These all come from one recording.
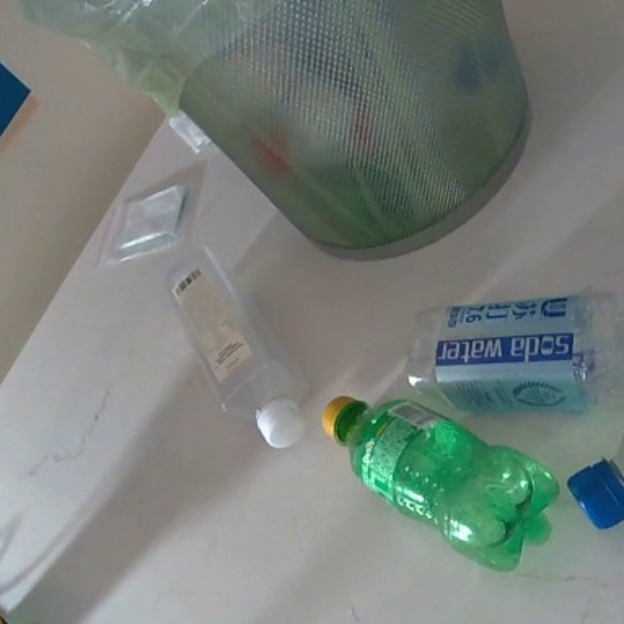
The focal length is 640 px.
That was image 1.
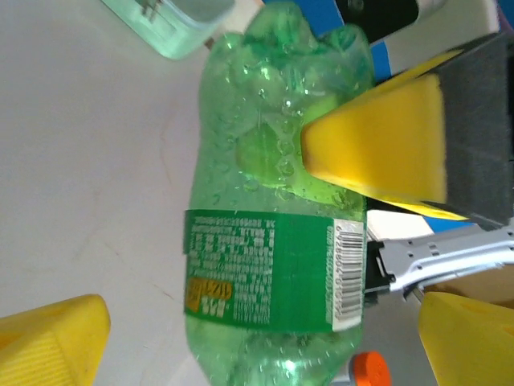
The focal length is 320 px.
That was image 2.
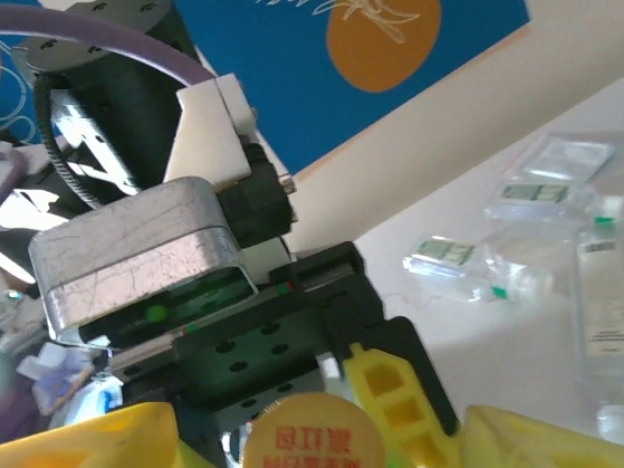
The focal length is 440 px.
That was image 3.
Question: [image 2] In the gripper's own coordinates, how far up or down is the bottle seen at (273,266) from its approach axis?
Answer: 17mm up

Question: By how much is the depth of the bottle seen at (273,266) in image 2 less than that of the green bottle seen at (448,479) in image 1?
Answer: 247mm

